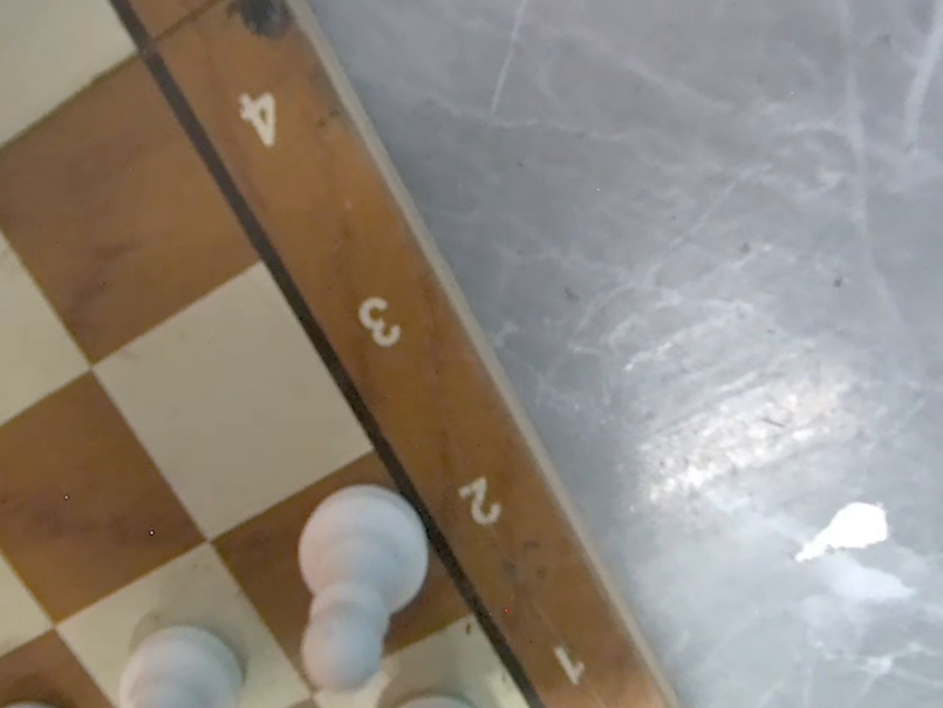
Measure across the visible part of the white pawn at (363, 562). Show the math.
Real span ≈ 2.3 cm
Edge pixels: (363, 485), (363, 682)
Apparent span = 682 − 485 = 197 px
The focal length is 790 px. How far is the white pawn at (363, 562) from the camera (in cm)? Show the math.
Depth = focal length × real span ÷ apparent span = 790 × 2.3 ÷ 197 = 9.2 cm
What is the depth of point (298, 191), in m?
0.091
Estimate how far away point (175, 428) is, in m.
0.099
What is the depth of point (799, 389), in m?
0.111
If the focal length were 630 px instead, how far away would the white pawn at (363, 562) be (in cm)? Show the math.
Depth = focal length × real span ÷ apparent span = 630 × 2.3 ÷ 197 = 7.4 cm
